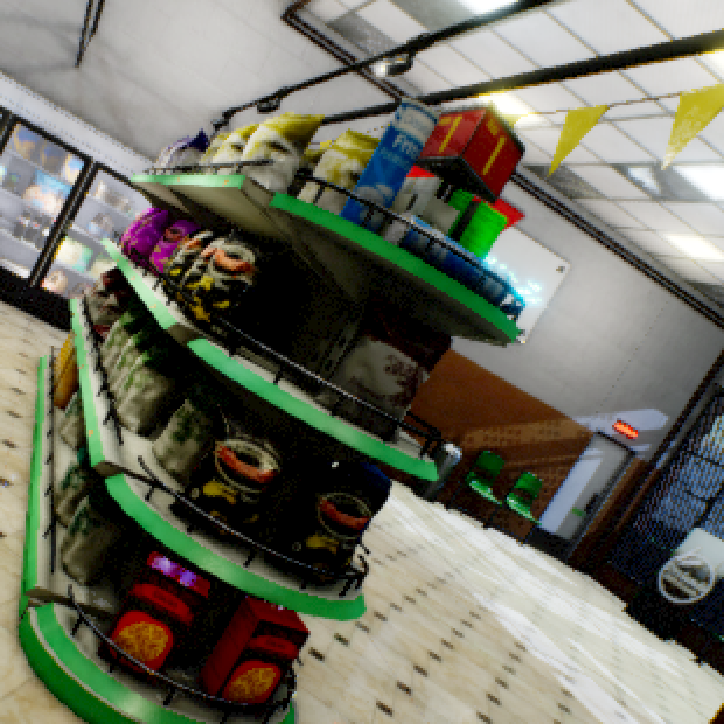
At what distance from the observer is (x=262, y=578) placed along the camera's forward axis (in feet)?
8.27

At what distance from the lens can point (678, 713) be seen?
774 centimetres

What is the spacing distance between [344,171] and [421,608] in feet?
13.7

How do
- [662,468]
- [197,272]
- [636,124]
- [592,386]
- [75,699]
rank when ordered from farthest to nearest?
[662,468], [592,386], [636,124], [197,272], [75,699]

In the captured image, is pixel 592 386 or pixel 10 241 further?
pixel 592 386

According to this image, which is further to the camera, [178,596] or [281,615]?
[281,615]

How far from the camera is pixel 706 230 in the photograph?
10.6 m

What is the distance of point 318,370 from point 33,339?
554 cm

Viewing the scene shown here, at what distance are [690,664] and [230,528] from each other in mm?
10380

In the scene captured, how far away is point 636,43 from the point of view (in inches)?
282

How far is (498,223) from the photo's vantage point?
322cm

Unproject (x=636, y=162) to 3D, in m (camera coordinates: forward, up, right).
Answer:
(9.61, 2.30, 3.07)

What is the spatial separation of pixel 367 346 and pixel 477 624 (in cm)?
470

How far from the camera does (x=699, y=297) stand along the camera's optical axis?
13496 millimetres

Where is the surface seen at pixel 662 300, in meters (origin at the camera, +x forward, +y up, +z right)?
(13.22, 0.94, 4.65)

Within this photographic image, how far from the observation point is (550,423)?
42.6ft

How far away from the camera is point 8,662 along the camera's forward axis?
8.03ft

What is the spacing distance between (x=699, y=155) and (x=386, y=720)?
7067 mm

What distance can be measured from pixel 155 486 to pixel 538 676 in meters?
4.67

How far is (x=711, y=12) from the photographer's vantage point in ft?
20.7

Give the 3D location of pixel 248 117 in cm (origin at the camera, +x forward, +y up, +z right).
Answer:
(994, 320, -157)

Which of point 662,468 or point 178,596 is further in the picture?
point 662,468

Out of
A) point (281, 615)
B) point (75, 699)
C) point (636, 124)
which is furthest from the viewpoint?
point (636, 124)
